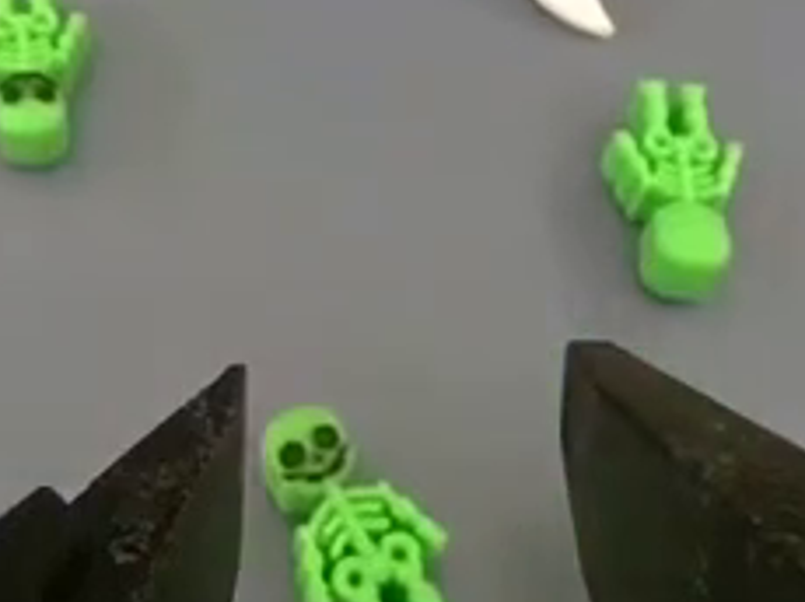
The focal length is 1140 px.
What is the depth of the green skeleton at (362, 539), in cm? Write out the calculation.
Physical span: about 1.7 cm
Edges: (302, 596), (407, 498)
Apparent span = sqrt((407 - 302)^2 + (596 - 498)^2) = 144 px
Depth = focal length * physical span / apparent span = 1140 * 1.7 / 144 = 13.5 cm
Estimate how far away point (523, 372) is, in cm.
16.0
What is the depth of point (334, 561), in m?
0.135
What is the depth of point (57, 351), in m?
0.159
